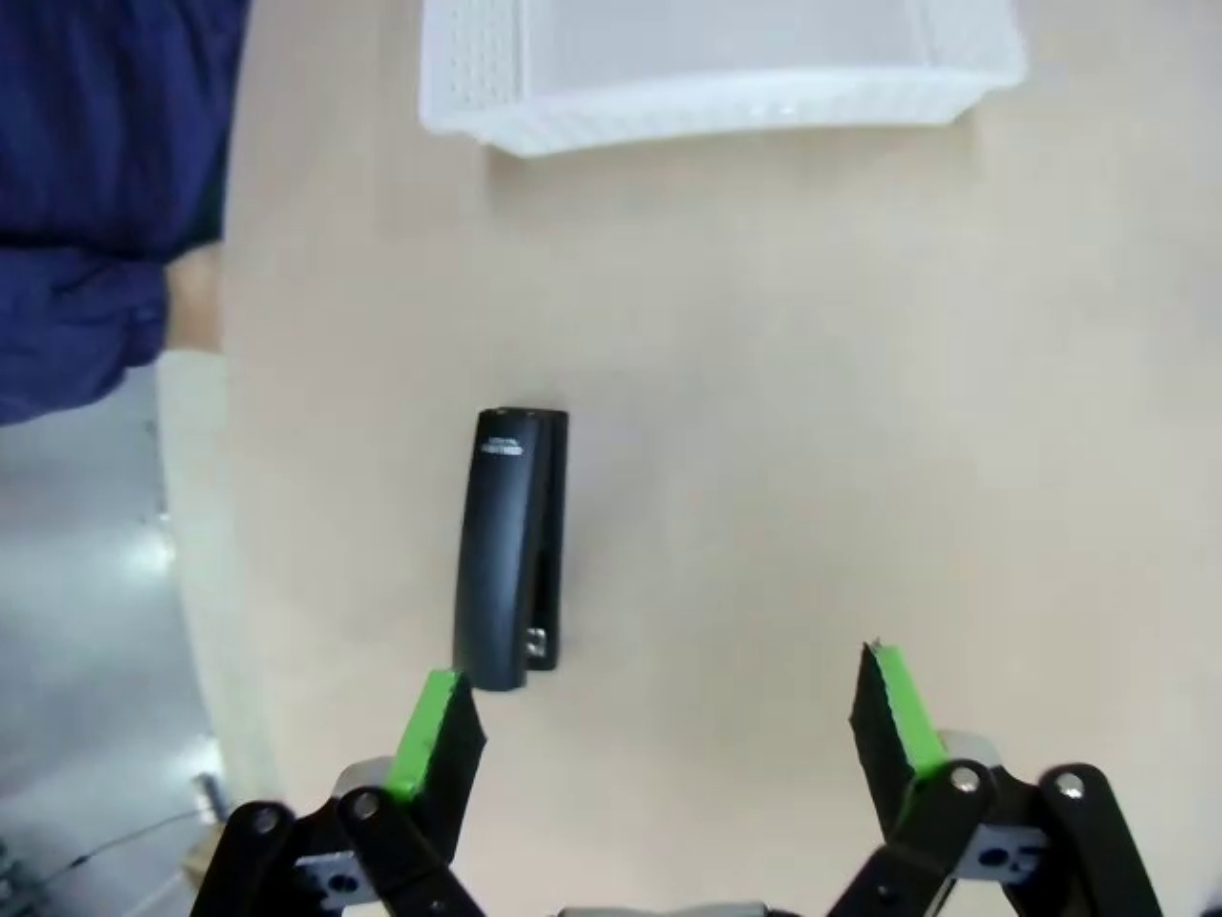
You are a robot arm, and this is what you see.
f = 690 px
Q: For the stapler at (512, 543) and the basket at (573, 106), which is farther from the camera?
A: The stapler
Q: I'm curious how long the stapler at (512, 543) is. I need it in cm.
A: 11.3 cm
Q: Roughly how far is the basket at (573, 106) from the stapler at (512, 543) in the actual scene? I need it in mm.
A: 165 mm
